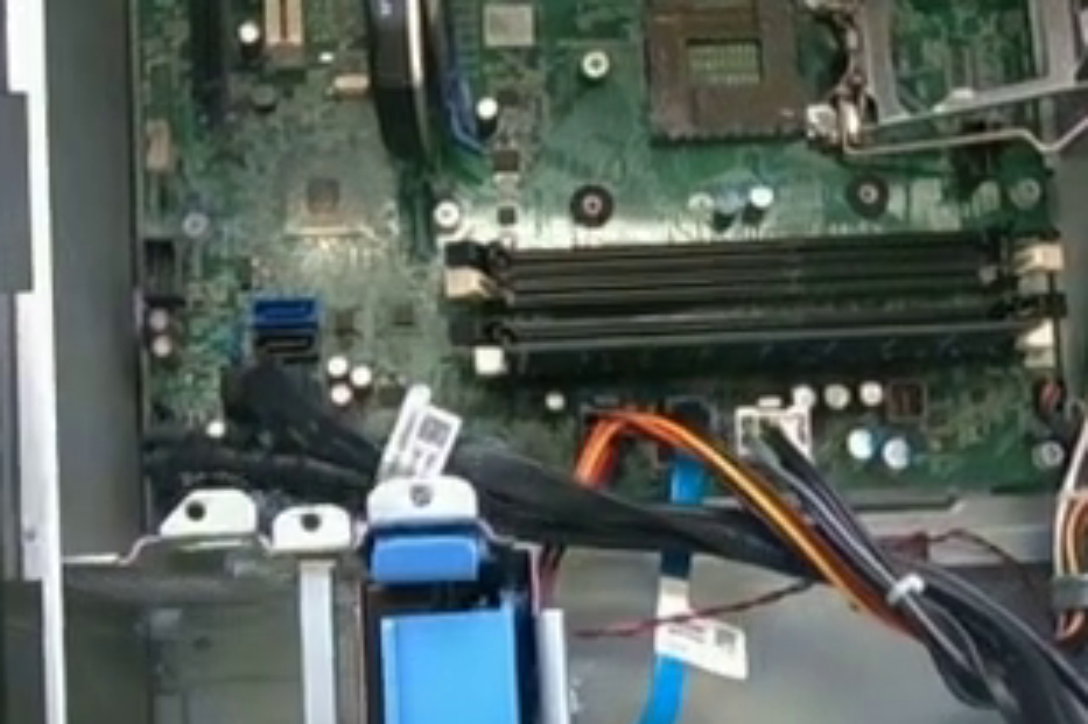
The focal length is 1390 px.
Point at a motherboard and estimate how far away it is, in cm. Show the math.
Pixel: (599, 54)
Edges: (141, 103), (1044, 103)
Apparent span = 1044 - 141 = 903 px
Real span ≈ 23.7 cm
Depth = focal length · real span / apparent span = 1390 · 23.7 / 903 = 36.5 cm
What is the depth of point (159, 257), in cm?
36.2
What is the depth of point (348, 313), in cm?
36.3
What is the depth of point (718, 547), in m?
0.313
